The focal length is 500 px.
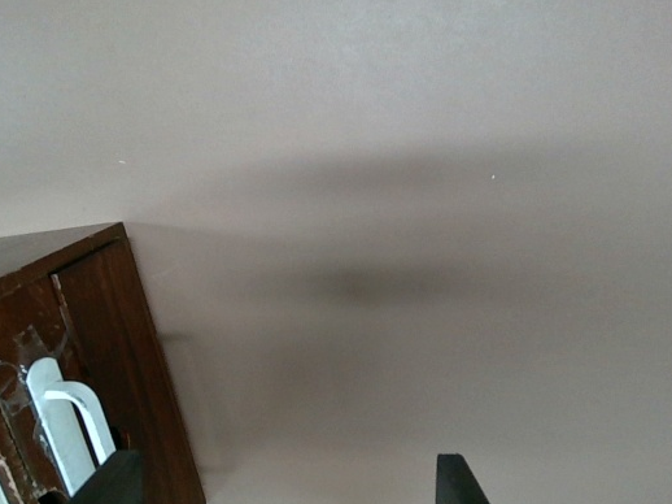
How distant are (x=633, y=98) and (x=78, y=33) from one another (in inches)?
17.83

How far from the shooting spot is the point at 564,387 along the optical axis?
47.8cm

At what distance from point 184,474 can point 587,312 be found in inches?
17.45

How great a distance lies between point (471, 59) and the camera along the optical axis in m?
0.398

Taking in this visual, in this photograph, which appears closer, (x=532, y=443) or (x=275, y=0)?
(x=275, y=0)

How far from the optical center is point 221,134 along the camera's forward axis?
1.450ft

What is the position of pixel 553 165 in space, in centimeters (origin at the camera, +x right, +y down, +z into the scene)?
(17.6, -7.0, 41.5)

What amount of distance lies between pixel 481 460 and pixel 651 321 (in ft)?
0.698

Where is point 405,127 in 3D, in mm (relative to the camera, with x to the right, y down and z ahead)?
(57, -101, 420)

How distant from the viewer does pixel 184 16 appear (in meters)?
0.414

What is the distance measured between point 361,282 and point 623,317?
234 millimetres

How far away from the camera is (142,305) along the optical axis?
49.0 cm

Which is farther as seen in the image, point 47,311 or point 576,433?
point 576,433

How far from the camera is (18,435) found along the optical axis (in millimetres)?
331

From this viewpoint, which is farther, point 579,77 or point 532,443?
point 532,443

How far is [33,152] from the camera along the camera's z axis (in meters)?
0.470

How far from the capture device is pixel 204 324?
0.507m
